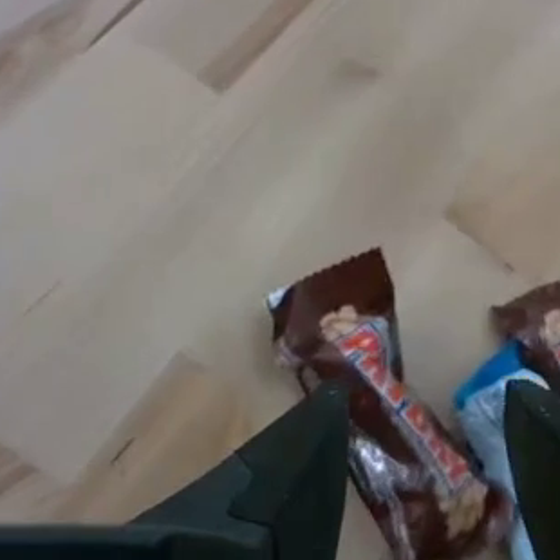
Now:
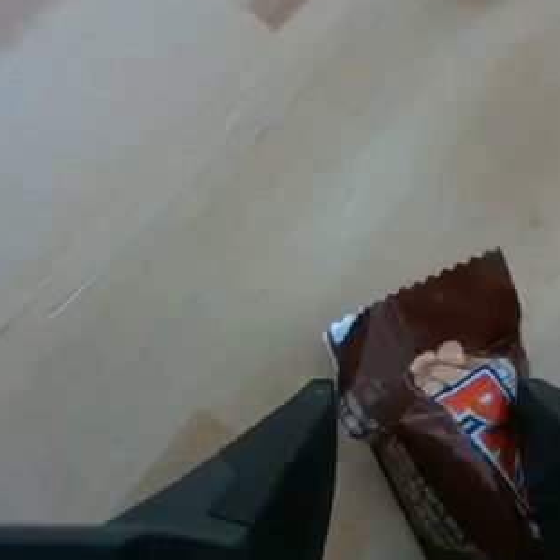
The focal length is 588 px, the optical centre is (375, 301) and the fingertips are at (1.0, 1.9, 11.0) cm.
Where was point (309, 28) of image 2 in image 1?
[244, 94]
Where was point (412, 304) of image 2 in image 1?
[321, 283]
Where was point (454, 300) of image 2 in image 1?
[349, 281]
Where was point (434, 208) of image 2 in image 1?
[332, 220]
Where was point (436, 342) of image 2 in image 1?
[337, 306]
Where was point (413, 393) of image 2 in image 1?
[321, 339]
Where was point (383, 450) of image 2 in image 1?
[302, 374]
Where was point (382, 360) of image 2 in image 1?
[302, 318]
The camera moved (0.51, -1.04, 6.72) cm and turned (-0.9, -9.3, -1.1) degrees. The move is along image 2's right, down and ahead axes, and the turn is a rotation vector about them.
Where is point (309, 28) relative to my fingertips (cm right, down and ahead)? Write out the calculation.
Match in image 1: (244, 94)
Lens distortion: small
With the camera's turn undone = (244, 94) rotated by (0.9, 9.3, 1.1) degrees = (345, 87)
Disparity in y = 87 - 28 = 59 px
Pixels from centre = 87 - 301 = -214 px
Depth = (focal length * move down - pixels from centre * move ahead) / disparity = (588 * (-1.04) - (-214) * 6.72) / 59 = (-611.52 - (-1438.08)) / 59 = 826.56 / 59 = 14.0 cm
Right of the camera = (x - centre x) * depth / focal length = (309 - 375) * 14.0 / 588 = -1.6 cm
Down from the camera = (y - centre y) * depth / focal length = (28 - 301) * 14.0 / 588 = -6.5 cm
Offset = (right, down, depth) - fingertips = (-1.6, -6.5, 14.0) - (1.0, 1.9, 11.0) = (-2.6, -8.4, 3.0) cm
Would the fingertips close on that exact spot? no
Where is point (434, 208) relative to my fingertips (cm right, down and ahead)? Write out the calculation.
Match in image 1: (332, 220)
Lens distortion: small
With the camera's turn undone = (332, 220) rotated by (0.9, 9.3, 1.1) degrees = (429, 211)
Disparity in x = 429 - 434 = -5 px, too small to triangulate
Depth ~ 13.4 cm
Right of the camera = (x - centre x) * depth / focal length = (434 - 375) * 13.4 / 588 = 1.3 cm
Down from the camera = (y - centre y) * depth / focal length = (208 - 301) * 13.4 / 588 = -2.1 cm
Offset = (right, down, depth) - fingertips = (1.3, -2.1, 13.4) - (1.0, 1.9, 11.0) = (0.3, -4.0, 2.4) cm
Would the fingertips close on that exact spot? no
